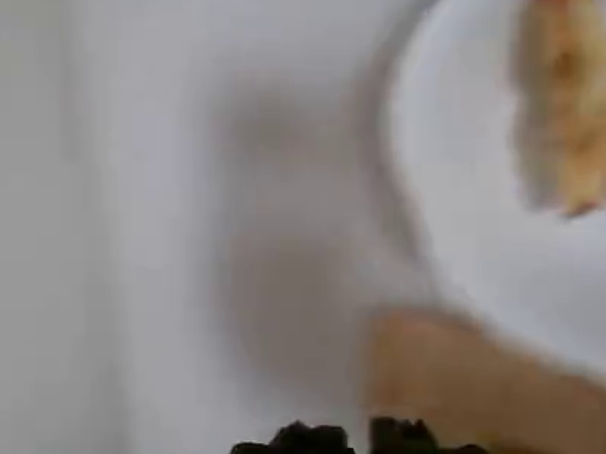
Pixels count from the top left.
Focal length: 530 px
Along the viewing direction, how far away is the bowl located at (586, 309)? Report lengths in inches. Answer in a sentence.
The depth of the bowl located at (586, 309) is 7.4 in.

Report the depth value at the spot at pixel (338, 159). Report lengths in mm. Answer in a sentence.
The spot at pixel (338, 159) has a depth from the camera of 226 mm.

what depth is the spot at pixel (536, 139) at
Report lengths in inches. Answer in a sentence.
In camera coordinates, the spot at pixel (536, 139) has a depth of 7.5 in.

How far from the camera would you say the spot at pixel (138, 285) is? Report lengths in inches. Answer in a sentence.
The z-distance from the camera to the spot at pixel (138, 285) is 10.2 in.

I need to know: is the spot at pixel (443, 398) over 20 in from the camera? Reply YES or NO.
NO

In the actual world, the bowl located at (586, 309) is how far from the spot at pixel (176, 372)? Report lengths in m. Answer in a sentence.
Between the bowl located at (586, 309) and the spot at pixel (176, 372), the distance is 0.187 m.

